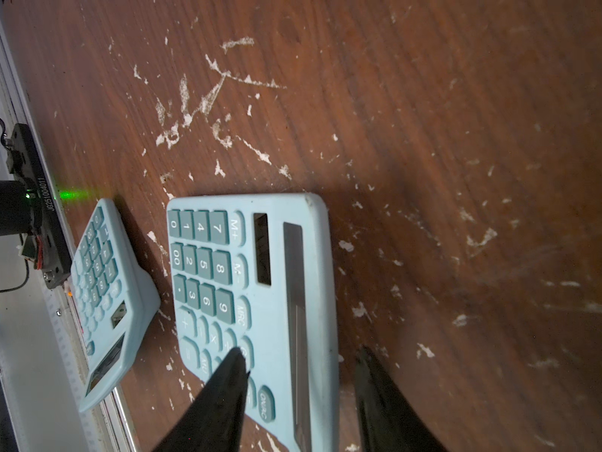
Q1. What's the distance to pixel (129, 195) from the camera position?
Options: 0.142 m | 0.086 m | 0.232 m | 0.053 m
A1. 0.232 m

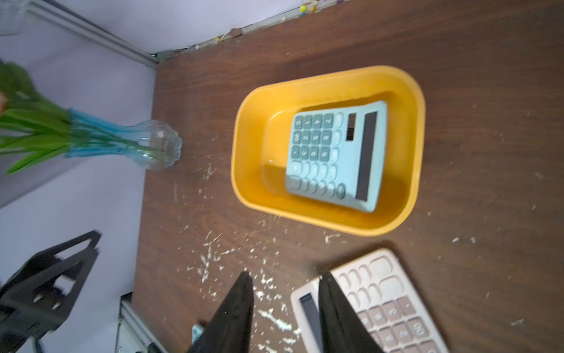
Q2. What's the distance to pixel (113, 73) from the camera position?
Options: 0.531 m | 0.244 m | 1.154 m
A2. 0.531 m

